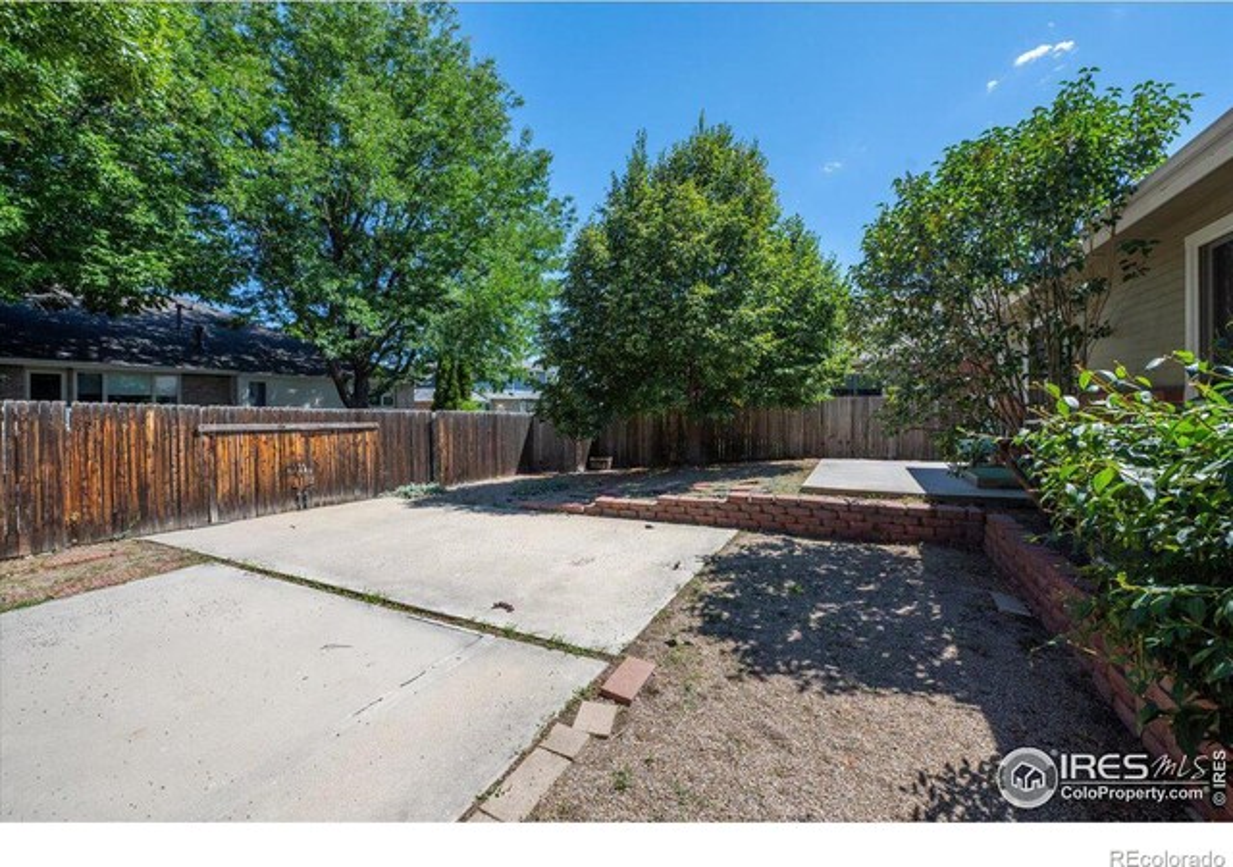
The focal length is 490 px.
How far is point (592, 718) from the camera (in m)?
2.336
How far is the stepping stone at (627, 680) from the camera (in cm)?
265.2
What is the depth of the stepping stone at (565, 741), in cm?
218.4
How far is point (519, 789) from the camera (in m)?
1.917
